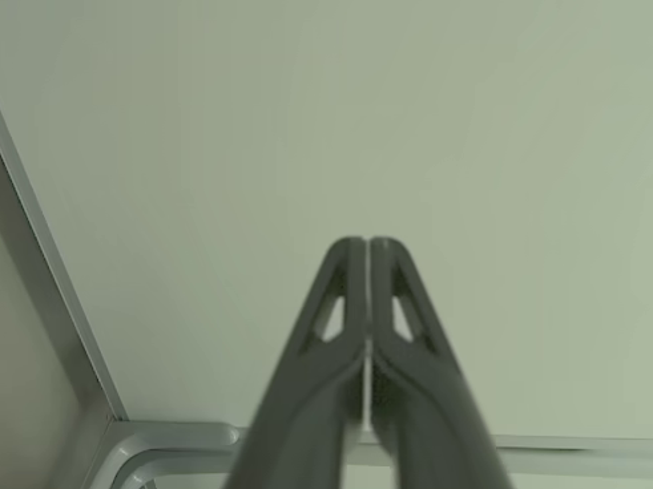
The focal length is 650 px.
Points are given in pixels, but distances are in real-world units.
Going straight from point x=249, y=40 to point x=541, y=388 covers 0.550 m.
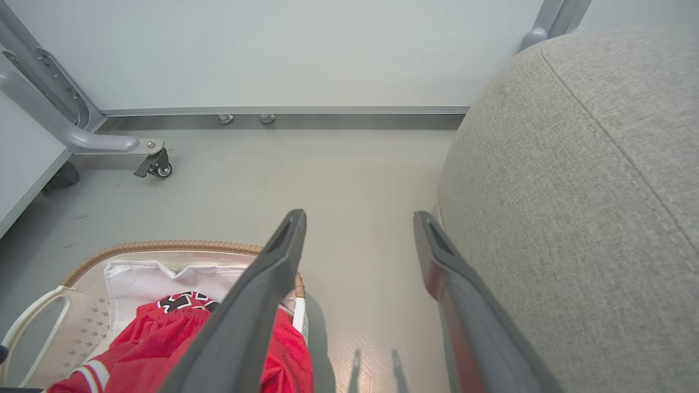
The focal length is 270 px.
Going straight from point x=317, y=61 to point x=467, y=160 covers 0.378 m.
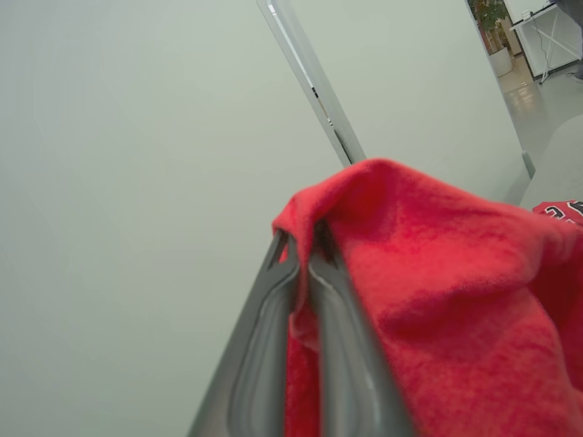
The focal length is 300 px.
Going straight from point x=14, y=286 to point x=303, y=113 covers 0.572 m.
